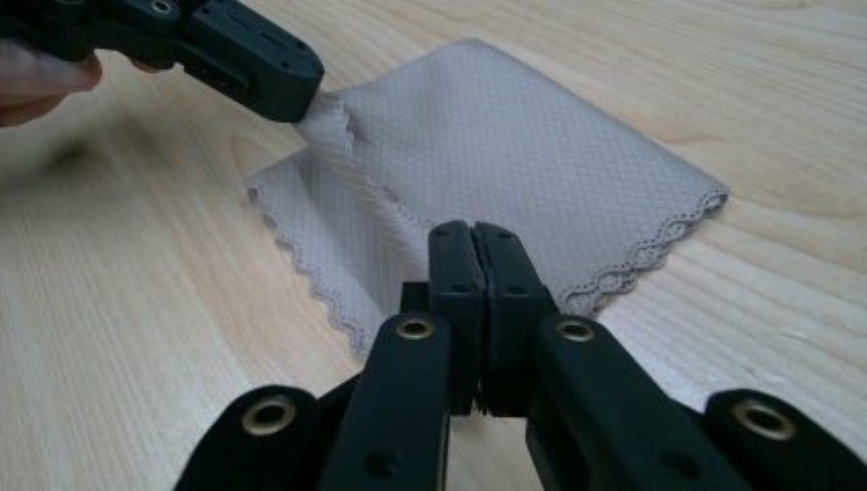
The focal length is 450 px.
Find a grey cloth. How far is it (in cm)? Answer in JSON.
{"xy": [457, 140], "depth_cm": 17.4}
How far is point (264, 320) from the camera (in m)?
0.148
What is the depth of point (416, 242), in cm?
14.1
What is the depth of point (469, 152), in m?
0.170
